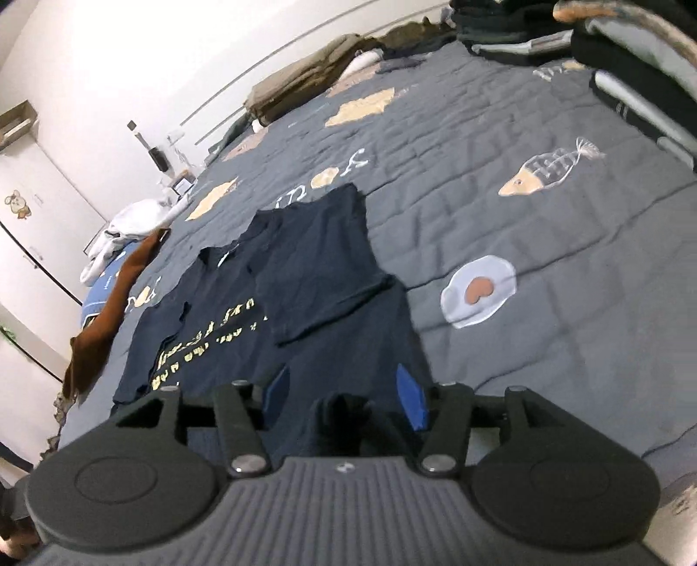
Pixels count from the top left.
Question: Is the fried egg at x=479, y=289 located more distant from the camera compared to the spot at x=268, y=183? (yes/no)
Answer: No.

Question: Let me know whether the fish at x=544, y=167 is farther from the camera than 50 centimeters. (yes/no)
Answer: No.

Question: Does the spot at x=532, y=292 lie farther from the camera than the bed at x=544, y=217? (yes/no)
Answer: No.

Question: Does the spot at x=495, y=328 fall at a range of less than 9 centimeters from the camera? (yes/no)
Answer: No.

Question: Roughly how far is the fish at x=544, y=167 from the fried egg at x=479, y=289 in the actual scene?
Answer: Approx. 17.2 centimeters.

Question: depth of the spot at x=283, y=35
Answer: Approx. 127.2 centimeters.

